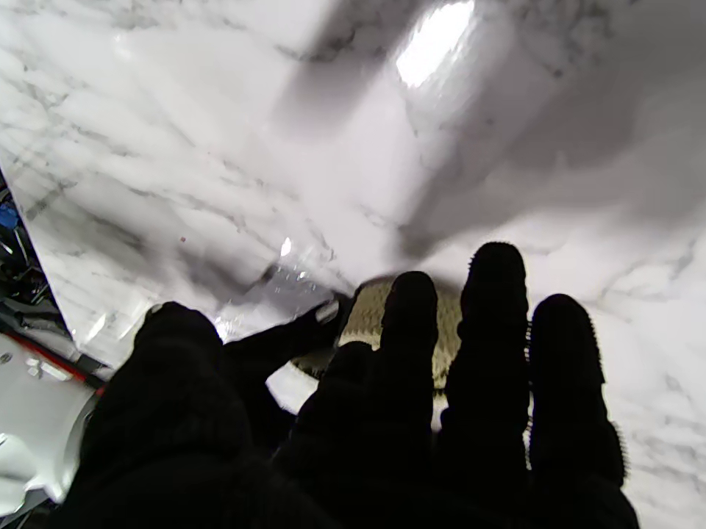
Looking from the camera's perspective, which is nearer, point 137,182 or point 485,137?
point 485,137

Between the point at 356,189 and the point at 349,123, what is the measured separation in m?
0.03

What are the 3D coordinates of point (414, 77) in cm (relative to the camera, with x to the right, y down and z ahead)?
(1.8, -5.4, 11.7)

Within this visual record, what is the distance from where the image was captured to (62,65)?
0.17 metres

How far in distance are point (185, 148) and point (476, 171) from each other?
4.99 inches

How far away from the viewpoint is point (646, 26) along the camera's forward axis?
86mm

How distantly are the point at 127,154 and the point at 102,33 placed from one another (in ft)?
0.22

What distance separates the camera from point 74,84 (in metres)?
0.18

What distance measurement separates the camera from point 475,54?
10.5cm

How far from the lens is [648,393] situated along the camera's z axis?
0.648ft

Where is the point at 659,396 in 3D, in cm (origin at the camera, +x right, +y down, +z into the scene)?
(15.9, 6.8, 19.5)

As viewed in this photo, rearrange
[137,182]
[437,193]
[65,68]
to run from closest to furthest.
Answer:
[437,193]
[65,68]
[137,182]

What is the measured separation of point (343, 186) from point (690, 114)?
0.364ft

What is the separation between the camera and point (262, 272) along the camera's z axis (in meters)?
0.25

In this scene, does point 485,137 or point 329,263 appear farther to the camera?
point 329,263

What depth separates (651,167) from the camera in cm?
10.9

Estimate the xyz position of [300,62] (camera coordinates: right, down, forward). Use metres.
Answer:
(-0.016, -0.062, 0.128)

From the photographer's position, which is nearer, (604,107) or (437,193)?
(604,107)

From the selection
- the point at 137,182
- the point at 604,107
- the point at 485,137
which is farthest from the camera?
the point at 137,182

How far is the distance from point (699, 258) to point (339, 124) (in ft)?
0.42

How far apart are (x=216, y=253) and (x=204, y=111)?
0.373 feet

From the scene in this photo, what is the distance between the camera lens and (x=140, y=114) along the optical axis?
0.585 ft

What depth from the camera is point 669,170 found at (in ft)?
0.35
